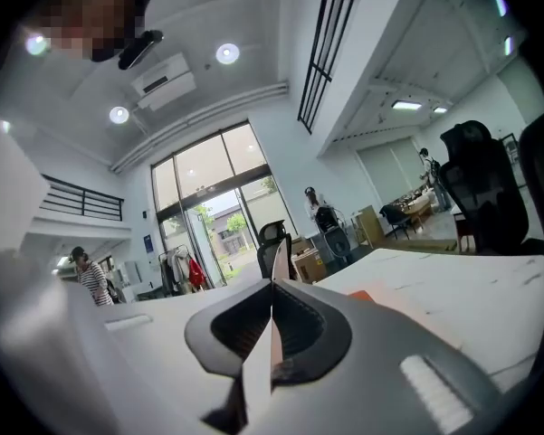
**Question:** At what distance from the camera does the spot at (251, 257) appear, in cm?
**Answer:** It's 338.4 cm away.

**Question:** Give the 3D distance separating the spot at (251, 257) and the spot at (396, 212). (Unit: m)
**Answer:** The distance is about 3.571 m.

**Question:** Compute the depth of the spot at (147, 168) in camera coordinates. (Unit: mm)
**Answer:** Approximately 3168 mm.

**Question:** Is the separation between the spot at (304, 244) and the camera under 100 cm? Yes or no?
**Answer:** No

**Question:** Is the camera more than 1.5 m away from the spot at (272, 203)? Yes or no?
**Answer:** Yes

